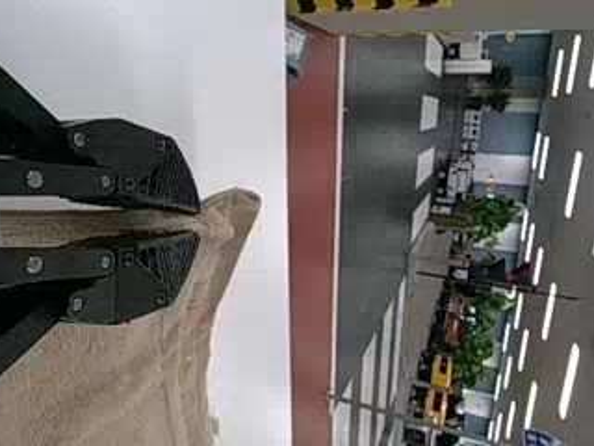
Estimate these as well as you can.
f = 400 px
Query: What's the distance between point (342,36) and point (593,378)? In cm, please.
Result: 533.5
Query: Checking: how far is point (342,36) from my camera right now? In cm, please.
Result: 276.2
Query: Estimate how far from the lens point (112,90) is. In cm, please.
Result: 25.3
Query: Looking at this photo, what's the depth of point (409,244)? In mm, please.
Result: 6486
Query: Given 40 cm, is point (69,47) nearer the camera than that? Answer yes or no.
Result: yes
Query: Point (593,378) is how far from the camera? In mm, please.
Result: 4900
